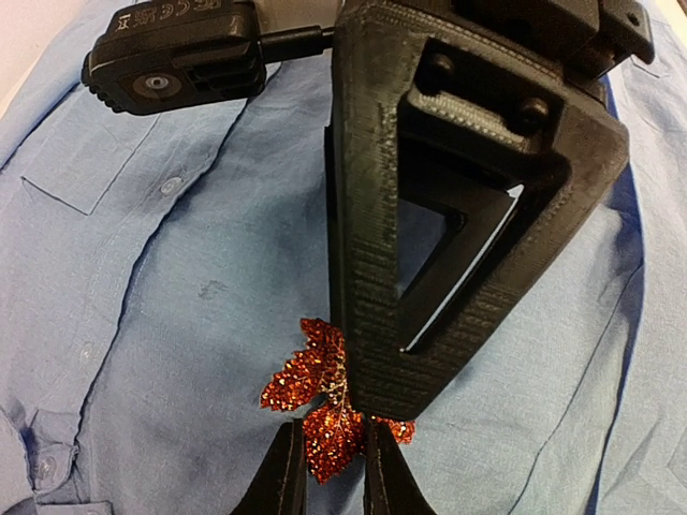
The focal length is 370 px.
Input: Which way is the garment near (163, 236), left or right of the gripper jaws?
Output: Left
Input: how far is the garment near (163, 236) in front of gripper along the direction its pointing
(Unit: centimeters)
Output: 7.7 cm
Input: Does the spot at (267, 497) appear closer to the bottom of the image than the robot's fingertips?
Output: Yes
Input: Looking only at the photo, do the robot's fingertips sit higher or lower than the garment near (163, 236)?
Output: Lower
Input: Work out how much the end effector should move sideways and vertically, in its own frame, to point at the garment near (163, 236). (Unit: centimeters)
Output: 7.5 cm left / 2.9 cm up
